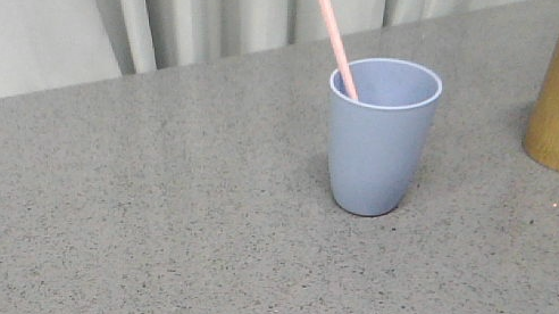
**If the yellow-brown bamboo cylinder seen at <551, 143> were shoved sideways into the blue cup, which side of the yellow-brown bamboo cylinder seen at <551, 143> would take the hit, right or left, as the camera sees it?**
Left.

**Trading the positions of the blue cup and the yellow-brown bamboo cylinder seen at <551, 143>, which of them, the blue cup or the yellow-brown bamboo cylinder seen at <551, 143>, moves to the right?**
The blue cup.

